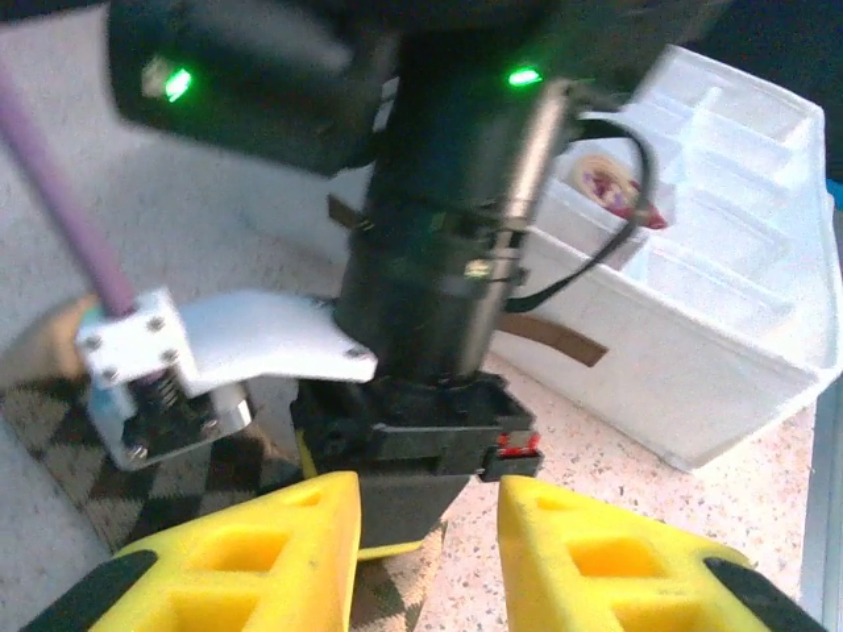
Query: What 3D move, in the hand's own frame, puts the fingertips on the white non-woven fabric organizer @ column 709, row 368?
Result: Shift 12.5 cm right, 5.1 cm down and 12.7 cm forward.
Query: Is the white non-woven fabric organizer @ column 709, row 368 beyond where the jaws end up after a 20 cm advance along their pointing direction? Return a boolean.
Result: false
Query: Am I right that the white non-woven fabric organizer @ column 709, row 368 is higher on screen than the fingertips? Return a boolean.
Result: True.
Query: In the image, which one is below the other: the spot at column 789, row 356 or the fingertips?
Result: The fingertips appear below the spot at column 789, row 356 in the image.
